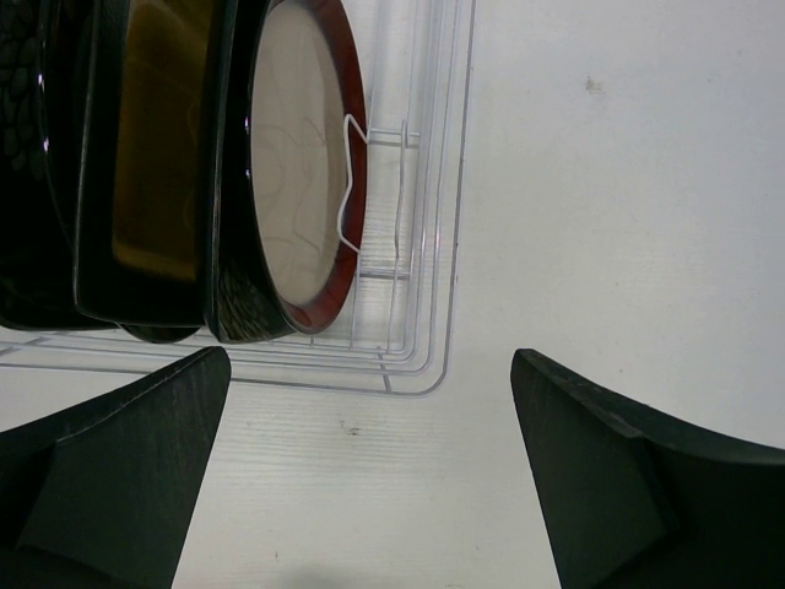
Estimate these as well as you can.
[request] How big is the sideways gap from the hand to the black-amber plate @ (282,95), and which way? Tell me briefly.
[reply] Looks like 4.8 cm left.
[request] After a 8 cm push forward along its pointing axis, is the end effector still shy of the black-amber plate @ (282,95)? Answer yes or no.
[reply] yes
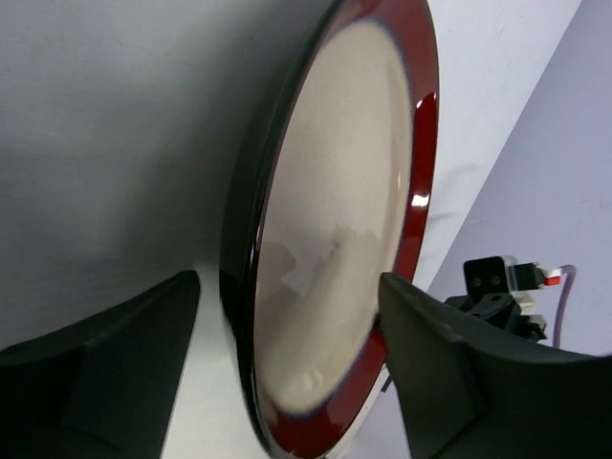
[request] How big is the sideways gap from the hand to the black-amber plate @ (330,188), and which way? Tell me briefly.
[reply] Looks like 2.0 cm right.
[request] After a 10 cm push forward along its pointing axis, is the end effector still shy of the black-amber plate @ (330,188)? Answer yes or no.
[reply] no
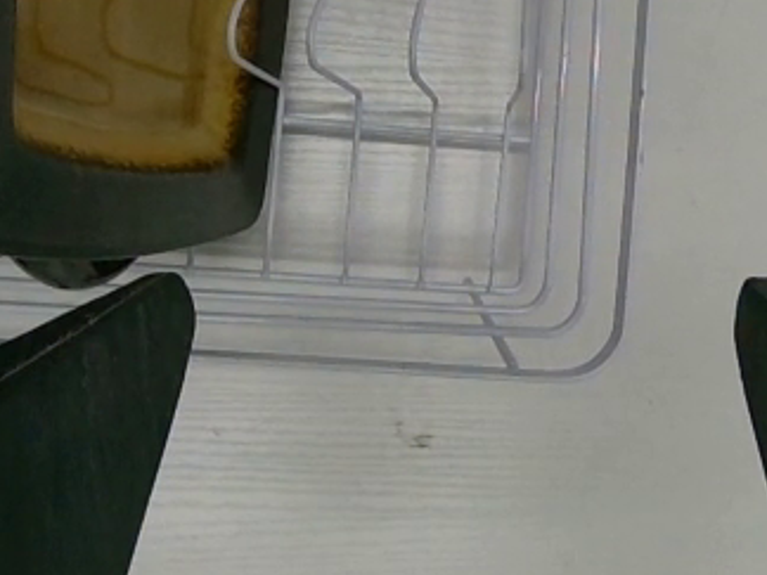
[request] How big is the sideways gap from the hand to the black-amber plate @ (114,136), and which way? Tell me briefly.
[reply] Looks like 9.6 cm left.
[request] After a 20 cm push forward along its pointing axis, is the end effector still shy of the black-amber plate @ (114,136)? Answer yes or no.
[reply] no
